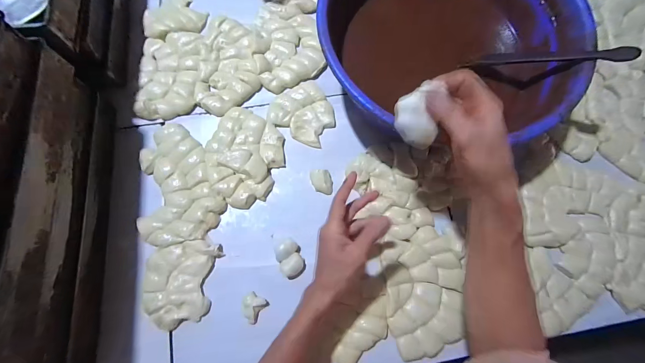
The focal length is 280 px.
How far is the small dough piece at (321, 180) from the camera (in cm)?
50.2
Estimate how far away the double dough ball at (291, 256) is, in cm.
47.1
